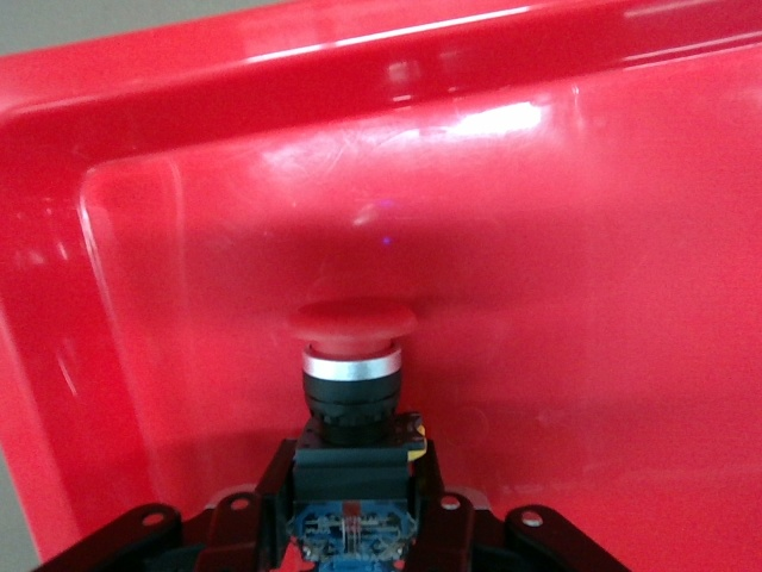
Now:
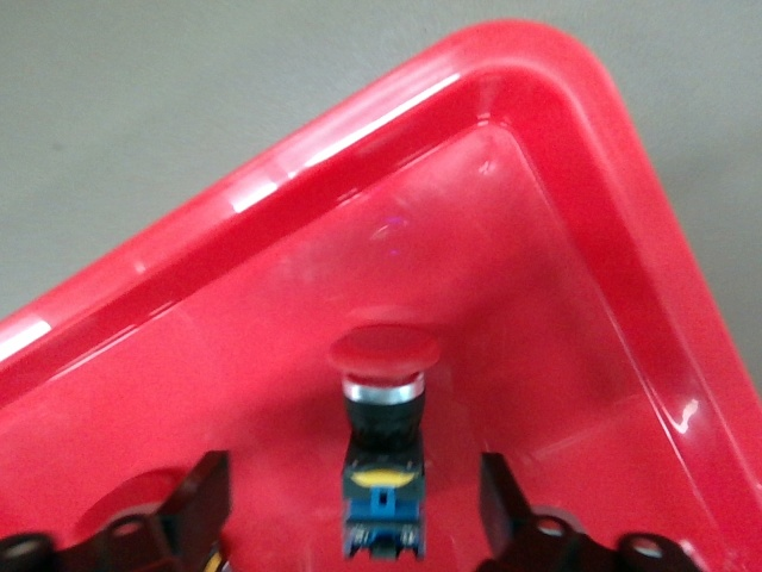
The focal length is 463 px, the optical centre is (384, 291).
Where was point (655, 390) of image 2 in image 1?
out of view
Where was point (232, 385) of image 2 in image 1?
[531, 217]
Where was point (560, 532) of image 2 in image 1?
on the gripper
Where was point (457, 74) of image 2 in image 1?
out of view
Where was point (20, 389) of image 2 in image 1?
[268, 116]
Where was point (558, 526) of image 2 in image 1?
on the gripper
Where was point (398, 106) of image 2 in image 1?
out of view
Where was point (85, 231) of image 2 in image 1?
out of view
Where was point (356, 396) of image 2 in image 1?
moved
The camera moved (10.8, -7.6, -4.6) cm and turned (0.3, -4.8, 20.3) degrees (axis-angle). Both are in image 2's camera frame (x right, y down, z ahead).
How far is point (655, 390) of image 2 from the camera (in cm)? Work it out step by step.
Same point in image 1: out of view, so can't triangulate
Depth by eye ≈ 17.8 cm
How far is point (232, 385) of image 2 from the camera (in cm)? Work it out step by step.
Same point in image 1: (531, 217)
Lens distortion: small
Corrected for the turn = (531, 217) rotated by (-0.3, 4.8, -20.3) degrees = (538, 163)
Shift in x = 538 − 232 = 306 px
Pixels from centre = 538 − 384 = 154 px
Depth = (focal length × move right − pixels from centre × move ahead) / shift = (463 × 10.8 − 154 × (-4.6)) / 306 = (5000.4 − (-708.4)) / 306 = 5708.8 / 306 = 18.7 cm
